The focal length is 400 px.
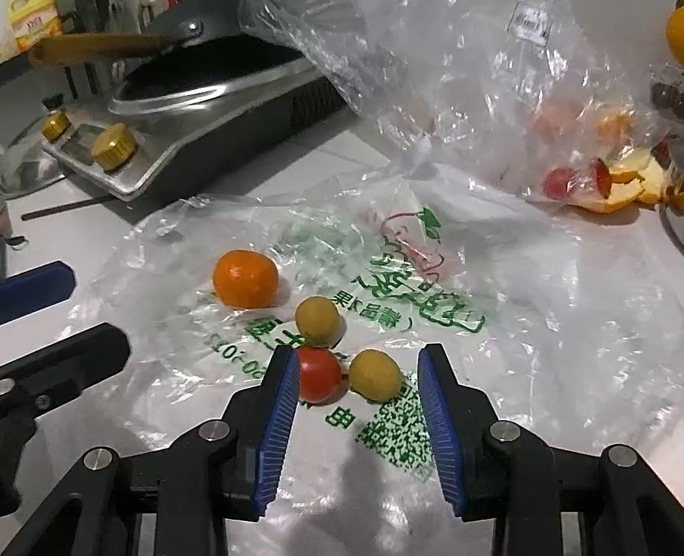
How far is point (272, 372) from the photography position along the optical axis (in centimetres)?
10.6

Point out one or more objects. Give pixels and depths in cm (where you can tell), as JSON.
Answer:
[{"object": "red tomato", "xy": [320, 374], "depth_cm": 19.1}, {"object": "mandarin", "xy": [246, 278], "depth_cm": 23.2}, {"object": "crumpled clear bag", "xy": [482, 39]}, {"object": "wok", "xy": [207, 65], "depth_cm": 38.0}, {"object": "flat printed plastic bag", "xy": [430, 306], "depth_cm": 24.2}]

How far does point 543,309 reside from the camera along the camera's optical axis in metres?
0.190

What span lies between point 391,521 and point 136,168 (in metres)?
0.288

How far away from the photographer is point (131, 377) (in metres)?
0.211

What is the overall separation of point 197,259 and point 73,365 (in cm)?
16.6

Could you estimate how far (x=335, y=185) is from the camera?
27.9cm

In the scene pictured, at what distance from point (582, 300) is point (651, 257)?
0.496 feet

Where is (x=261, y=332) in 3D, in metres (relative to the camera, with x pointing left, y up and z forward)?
(0.049, -0.034, 0.240)

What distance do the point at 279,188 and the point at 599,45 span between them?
0.462m

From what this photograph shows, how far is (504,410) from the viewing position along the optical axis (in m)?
0.181

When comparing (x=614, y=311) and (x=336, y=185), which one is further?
(x=336, y=185)

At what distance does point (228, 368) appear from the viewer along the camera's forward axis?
0.222 metres

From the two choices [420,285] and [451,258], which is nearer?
[451,258]

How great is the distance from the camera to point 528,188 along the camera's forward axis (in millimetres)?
287

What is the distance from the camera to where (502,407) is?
0.183 meters

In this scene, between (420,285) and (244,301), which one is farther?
(420,285)

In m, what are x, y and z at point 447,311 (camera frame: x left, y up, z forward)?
(-0.064, -0.021, 0.238)
